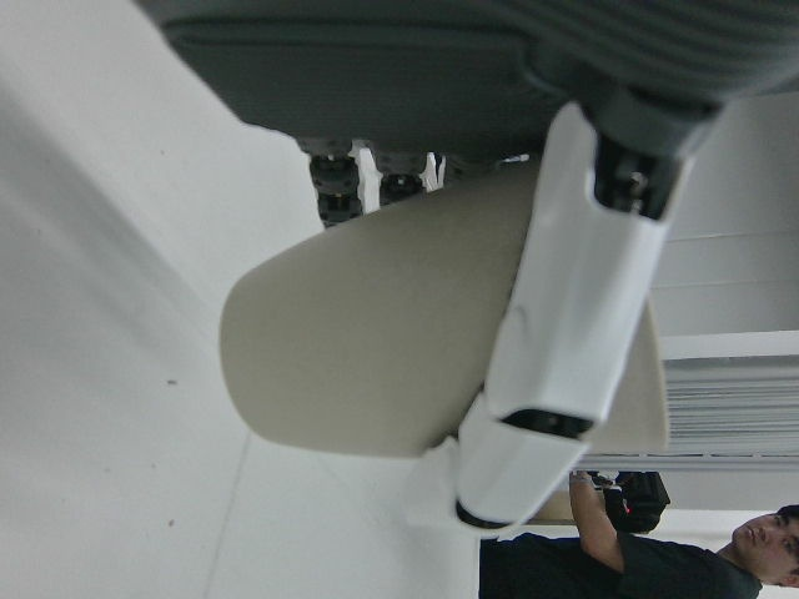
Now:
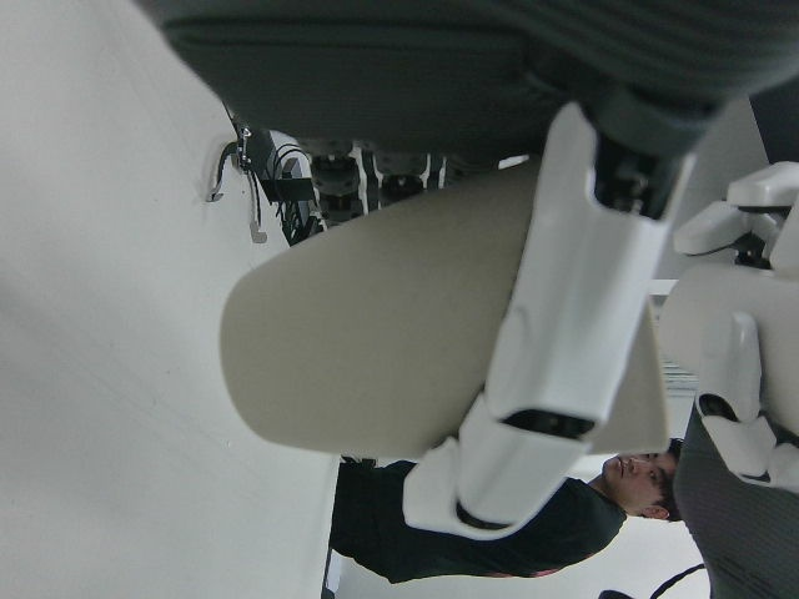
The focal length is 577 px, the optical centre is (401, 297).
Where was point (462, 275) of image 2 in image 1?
moved
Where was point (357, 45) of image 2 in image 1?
on the gripper
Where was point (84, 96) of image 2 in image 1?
hidden
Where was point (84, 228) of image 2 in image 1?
hidden
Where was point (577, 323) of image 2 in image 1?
moved
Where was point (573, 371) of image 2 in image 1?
moved
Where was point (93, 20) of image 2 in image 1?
hidden
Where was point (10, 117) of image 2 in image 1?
hidden
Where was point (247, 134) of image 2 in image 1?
hidden
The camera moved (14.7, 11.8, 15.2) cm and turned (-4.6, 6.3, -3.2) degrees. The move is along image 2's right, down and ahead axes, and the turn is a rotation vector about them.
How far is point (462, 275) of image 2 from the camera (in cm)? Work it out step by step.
Match in image 1: it moved, so can't triangulate
Depth: about 11.0 cm
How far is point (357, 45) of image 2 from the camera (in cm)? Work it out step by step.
Match in image 1: it moves with the camera, so can't triangulate
Depth: about 7.3 cm
